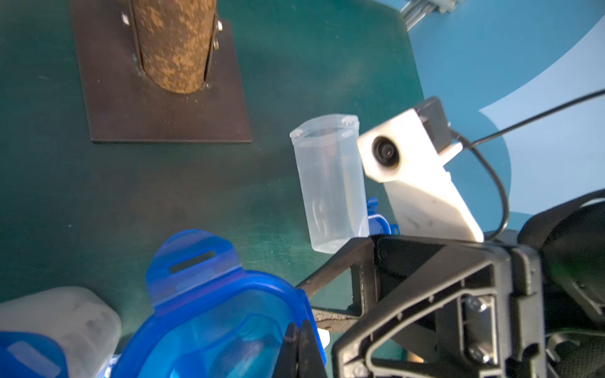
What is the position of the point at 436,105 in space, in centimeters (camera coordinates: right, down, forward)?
(7.6, -5.2, 11.7)

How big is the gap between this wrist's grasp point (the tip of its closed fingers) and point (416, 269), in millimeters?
77

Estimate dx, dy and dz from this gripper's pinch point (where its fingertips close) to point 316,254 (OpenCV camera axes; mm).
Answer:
(23, 8, 178)

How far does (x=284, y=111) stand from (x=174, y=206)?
16.7 cm

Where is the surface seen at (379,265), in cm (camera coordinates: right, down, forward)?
(5.8, 3.9, 15.0)

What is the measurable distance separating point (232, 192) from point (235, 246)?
54 mm

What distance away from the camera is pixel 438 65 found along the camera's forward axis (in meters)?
0.463

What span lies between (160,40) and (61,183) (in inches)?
4.99

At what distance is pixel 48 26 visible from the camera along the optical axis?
0.170m

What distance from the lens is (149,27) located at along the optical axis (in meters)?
0.147

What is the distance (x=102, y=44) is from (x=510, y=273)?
32.0cm

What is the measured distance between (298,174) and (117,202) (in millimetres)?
182

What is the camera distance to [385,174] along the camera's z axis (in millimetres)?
123

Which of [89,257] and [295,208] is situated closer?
[89,257]

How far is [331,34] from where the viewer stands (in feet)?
1.095

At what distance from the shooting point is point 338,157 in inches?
8.29

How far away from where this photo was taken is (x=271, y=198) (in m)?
0.250

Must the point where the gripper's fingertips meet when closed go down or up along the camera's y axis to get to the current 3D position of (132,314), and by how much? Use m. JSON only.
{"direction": "down", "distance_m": 0.033}

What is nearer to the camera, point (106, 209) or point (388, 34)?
point (106, 209)

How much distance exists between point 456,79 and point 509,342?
0.529 metres

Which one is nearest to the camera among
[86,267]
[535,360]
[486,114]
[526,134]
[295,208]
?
[535,360]

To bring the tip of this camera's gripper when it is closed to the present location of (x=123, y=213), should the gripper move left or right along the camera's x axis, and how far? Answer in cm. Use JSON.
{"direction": "left", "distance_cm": 14.8}

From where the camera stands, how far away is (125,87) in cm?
18.9

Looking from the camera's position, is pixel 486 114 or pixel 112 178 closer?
pixel 112 178

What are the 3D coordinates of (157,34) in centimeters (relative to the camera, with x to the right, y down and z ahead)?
(-10.0, -11.4, 15.1)

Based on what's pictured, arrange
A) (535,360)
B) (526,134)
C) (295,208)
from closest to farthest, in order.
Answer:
(535,360)
(295,208)
(526,134)

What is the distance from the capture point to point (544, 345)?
0.309 feet
